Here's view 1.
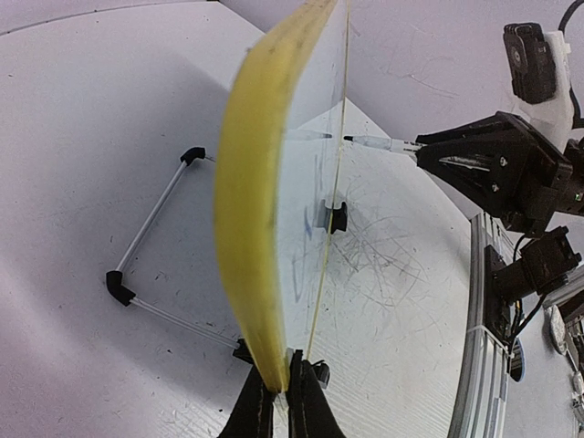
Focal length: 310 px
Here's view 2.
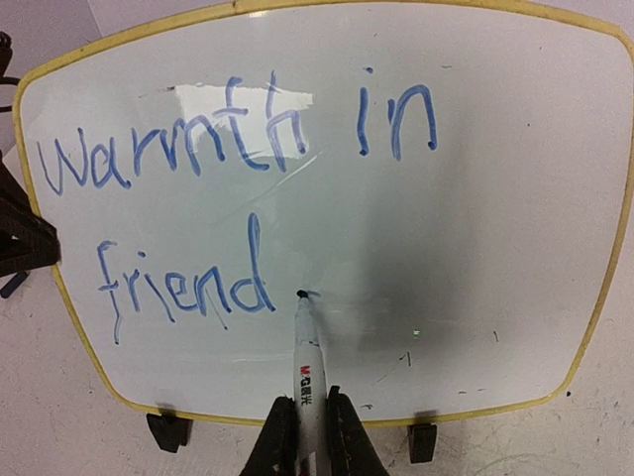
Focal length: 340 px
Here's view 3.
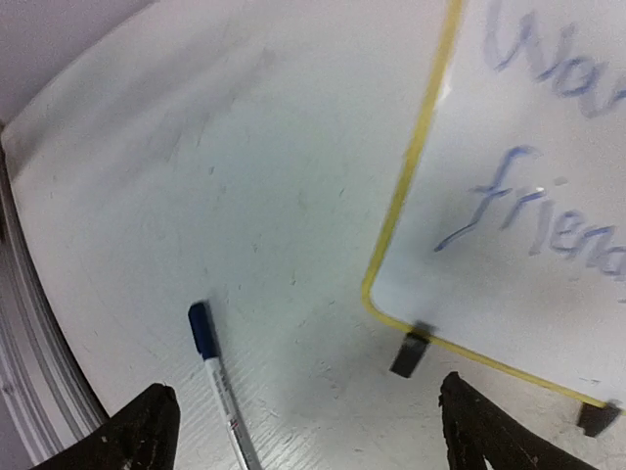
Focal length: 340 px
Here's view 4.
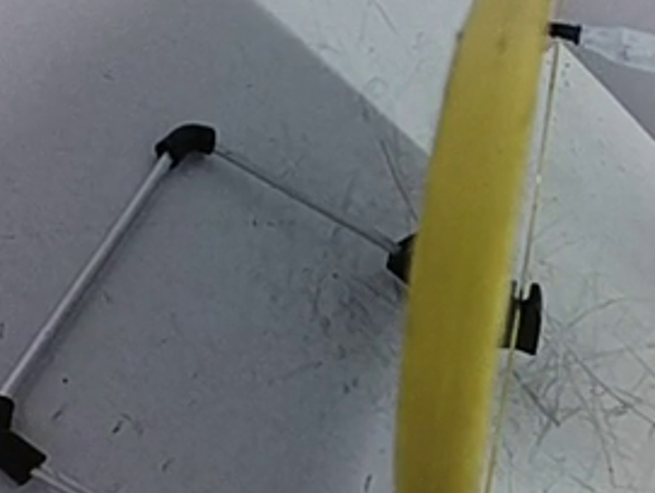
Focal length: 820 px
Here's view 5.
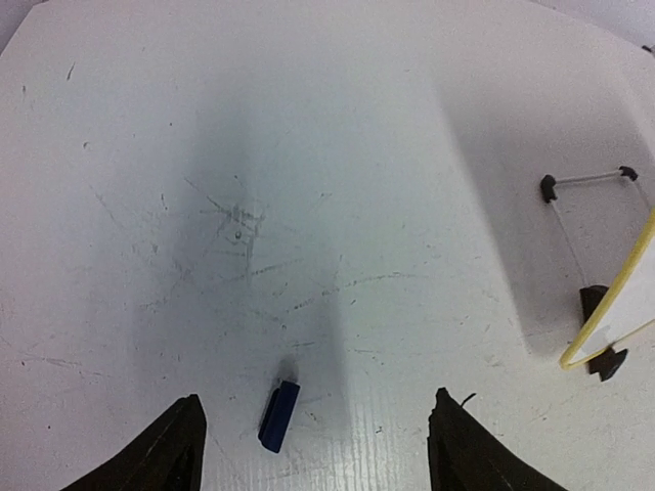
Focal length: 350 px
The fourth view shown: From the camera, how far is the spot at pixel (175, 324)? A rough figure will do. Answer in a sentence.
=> The depth is 27 cm.
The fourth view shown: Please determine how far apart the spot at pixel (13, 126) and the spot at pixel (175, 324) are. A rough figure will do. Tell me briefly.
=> 9 cm
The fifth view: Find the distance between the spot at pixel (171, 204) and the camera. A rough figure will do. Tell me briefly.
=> About 22 cm.
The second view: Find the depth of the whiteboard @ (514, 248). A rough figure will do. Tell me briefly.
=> 13 cm from the camera.
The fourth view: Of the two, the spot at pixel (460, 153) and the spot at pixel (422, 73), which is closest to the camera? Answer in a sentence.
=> The nearer one is the spot at pixel (460, 153).
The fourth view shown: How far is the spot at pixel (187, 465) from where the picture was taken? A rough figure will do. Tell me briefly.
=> Roughly 24 cm from the viewpoint.
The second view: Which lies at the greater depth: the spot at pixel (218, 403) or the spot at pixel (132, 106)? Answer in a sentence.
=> The farther one is the spot at pixel (218, 403).
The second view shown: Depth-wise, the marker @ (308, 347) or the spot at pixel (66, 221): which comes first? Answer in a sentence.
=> The marker @ (308, 347) sits closer.
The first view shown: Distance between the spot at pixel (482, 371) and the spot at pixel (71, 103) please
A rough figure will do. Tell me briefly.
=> Roughly 56 cm.
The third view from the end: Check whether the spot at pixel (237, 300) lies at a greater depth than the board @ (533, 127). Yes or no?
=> Yes
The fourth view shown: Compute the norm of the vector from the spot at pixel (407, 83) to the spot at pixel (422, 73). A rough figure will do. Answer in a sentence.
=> It comes to 2 cm.
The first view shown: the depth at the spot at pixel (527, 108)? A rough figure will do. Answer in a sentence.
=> It's roughly 16 cm from the lens.
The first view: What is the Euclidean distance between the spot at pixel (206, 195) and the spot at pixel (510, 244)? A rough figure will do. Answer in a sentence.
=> I'd say 66 cm.
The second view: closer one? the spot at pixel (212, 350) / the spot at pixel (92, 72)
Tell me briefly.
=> Should be the spot at pixel (92, 72).
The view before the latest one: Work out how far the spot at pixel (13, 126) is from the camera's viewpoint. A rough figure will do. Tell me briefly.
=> Maybe 28 cm.
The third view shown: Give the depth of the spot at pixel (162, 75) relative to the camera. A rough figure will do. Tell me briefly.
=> Maybe 36 cm.
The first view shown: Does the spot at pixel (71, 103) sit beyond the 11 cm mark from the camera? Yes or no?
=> Yes
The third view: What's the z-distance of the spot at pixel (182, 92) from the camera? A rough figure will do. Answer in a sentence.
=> The spot at pixel (182, 92) sits about 34 cm away.
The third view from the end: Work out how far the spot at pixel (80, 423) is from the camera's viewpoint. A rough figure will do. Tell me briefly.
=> Approximately 20 cm.
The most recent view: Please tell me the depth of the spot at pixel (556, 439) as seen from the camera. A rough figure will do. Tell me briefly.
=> Around 19 cm.
